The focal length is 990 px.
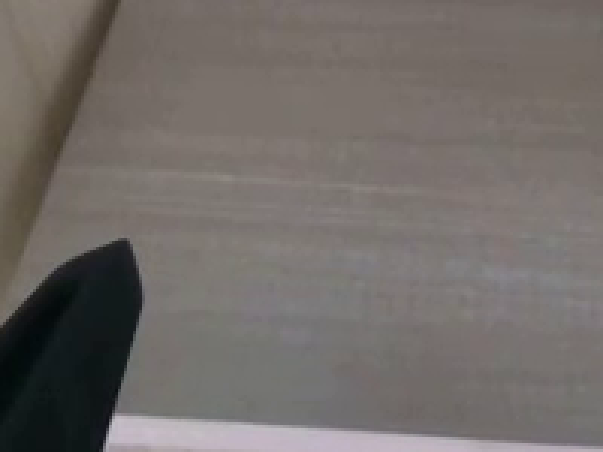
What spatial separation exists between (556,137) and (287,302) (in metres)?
0.162

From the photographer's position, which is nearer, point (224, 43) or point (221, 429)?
point (221, 429)

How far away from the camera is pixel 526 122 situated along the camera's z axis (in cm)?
49.2

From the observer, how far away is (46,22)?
0.519 meters

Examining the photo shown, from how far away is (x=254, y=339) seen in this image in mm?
428

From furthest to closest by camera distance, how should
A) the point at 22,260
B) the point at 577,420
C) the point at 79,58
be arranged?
the point at 79,58
the point at 22,260
the point at 577,420

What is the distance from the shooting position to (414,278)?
1.446 ft

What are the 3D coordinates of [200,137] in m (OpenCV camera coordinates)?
(-0.049, -0.043, 0.502)

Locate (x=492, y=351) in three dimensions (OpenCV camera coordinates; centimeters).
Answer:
(8.3, 5.4, 41.4)

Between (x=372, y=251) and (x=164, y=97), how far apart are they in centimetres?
14.5

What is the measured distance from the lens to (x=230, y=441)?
41.4cm

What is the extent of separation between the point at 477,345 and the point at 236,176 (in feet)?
0.484

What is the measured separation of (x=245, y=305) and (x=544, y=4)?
25.0 cm

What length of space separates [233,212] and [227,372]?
0.281 ft

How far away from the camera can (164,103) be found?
51.8 cm

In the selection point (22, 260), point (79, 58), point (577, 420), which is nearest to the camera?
point (577, 420)

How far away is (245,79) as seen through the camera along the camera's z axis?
20.66 inches

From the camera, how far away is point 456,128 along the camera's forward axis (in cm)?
49.4

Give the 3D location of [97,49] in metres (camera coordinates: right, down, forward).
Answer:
(-0.112, -0.097, 0.572)

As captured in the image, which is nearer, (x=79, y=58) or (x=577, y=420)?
(x=577, y=420)

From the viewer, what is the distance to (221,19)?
21.77 inches

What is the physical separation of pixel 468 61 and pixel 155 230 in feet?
0.619
